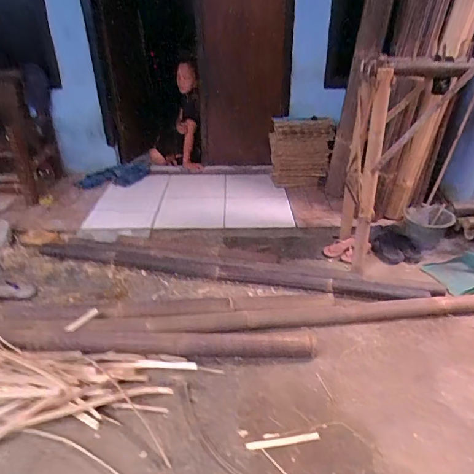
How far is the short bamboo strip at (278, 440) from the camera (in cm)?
119.2
